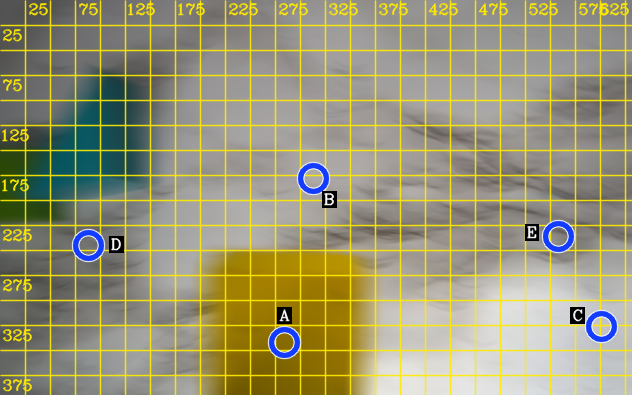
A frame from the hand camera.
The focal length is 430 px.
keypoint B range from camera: 6.9 inches
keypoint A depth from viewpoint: 3.0 inches
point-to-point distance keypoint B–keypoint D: 4.0 inches
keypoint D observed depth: 7.2 inches
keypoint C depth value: 6.3 inches
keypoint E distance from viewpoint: 6.4 inches
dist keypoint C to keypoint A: 5.4 inches
